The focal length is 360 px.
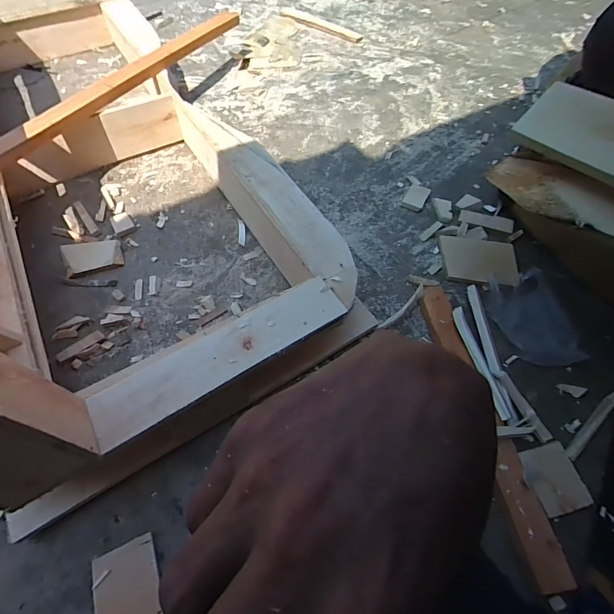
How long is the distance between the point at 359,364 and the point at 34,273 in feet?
3.44

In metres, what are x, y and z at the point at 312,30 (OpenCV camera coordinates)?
(0.026, -1.250, 1.620)

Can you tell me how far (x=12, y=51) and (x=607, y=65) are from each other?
192.1 cm

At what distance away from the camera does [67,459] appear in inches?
18.65

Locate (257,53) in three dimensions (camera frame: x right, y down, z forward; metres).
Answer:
(-0.208, -1.057, 1.496)

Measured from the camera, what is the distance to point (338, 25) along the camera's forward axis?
5.432ft

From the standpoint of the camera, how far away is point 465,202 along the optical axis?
1034 millimetres

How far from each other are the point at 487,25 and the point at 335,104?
37.39 inches

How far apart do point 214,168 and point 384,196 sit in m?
0.53

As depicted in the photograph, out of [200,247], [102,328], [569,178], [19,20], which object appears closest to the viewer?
[569,178]

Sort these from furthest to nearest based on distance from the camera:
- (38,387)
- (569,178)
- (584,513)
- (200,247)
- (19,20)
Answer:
(19,20)
(200,247)
(584,513)
(569,178)
(38,387)

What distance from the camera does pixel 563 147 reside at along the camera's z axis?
646 millimetres

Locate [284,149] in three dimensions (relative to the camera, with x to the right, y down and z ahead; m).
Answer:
(-0.076, -0.521, 1.187)

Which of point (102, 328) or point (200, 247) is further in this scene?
point (200, 247)

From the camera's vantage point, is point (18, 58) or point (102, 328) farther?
point (18, 58)

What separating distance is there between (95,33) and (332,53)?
0.99 m

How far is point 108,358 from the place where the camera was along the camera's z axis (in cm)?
80.4

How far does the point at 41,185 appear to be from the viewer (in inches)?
41.62

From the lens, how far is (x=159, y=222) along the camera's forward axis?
1018mm

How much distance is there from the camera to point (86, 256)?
932mm

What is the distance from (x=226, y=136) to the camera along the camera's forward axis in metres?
0.99

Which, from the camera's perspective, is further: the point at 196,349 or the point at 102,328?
the point at 102,328

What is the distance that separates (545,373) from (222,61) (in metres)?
1.61
